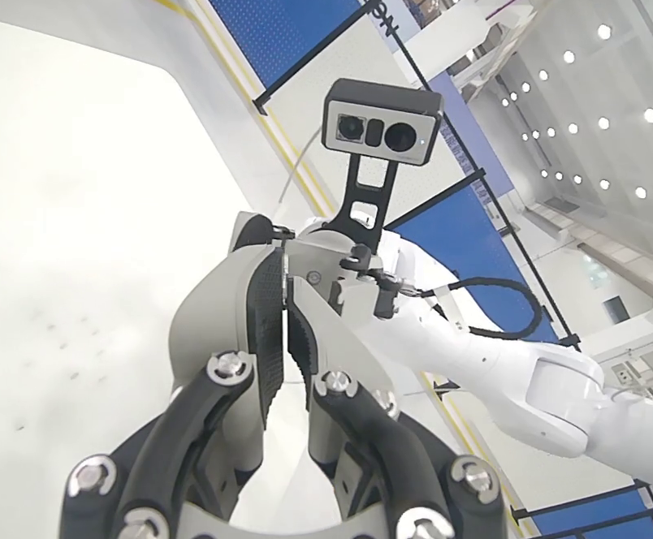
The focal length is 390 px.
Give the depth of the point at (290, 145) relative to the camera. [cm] 322.0 cm
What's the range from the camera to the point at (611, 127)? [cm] 537.4 cm
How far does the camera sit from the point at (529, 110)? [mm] 6172 mm
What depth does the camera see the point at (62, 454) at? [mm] 247 mm
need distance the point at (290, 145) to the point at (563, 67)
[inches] 176.3 in
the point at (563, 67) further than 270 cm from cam Yes
